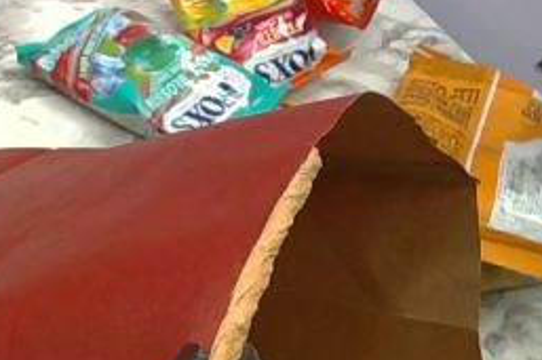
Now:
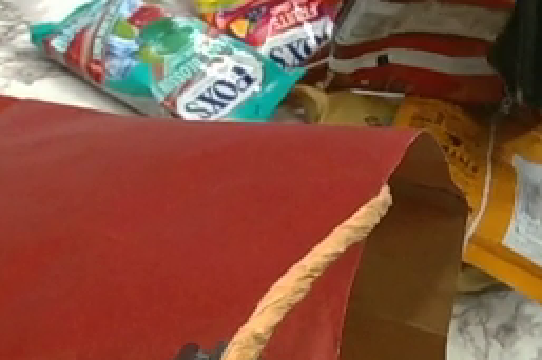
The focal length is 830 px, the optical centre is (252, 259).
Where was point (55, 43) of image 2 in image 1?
[42, 62]
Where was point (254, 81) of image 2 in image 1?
[240, 96]
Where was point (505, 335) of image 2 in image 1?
[494, 344]
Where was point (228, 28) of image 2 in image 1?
[214, 44]
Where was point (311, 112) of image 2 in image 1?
hidden
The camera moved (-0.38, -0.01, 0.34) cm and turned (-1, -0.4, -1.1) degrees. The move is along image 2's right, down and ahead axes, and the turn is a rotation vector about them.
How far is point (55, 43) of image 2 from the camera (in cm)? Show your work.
In image 1: (42, 62)
Lens distortion: small
Corrected for the turn = (42, 62) rotated by (1, 0.4, 1.1) degrees = (51, 43)
Disparity in x = 51 - 55 = -4 px, too small to triangulate
Depth ~ 57.8 cm
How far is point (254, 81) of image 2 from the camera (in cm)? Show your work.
In image 1: (240, 96)
Lens distortion: small
Corrected for the turn = (240, 96) rotated by (1, 0.4, 1.1) degrees = (249, 81)
Disparity in x = 249 - 254 = -5 px, too small to triangulate
Depth ~ 62.7 cm
